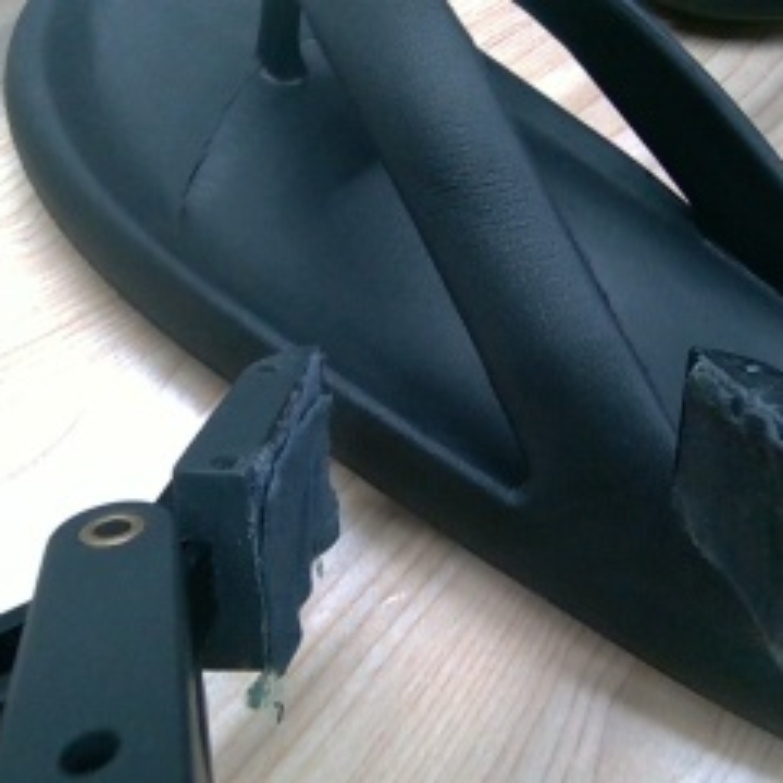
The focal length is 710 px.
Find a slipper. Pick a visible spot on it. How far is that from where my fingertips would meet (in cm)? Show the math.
Where the fingertips would meet: pixel (494, 438), depth ≈ 11.4 cm
Slipper: pixel (331, 190), depth ≈ 16.1 cm
Forward = object depth - fingertip depth = 16.1 - 11.4 = 4.7 cm
Right of the fingertips ≈ -3.3 cm
Down from the fingertips ≈ -5.3 cm
Straight-line distance = sqrt(forward^2 + right^2 + down^2) = sqrt(4.7^2 + (-3.3)^2 + (-5.3)^2) = 7.8 cm
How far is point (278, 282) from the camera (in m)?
0.145
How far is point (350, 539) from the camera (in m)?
0.146
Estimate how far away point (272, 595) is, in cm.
7.3
